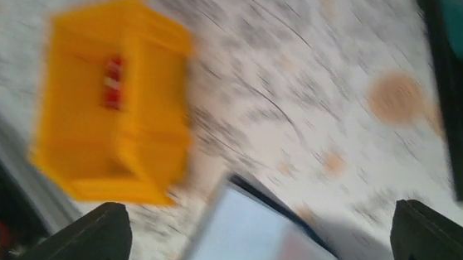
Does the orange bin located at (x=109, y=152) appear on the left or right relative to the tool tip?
left
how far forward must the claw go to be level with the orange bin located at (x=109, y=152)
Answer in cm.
23.6
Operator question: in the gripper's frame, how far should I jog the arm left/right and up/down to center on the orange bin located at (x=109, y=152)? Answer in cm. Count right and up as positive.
-16.3, -14.5
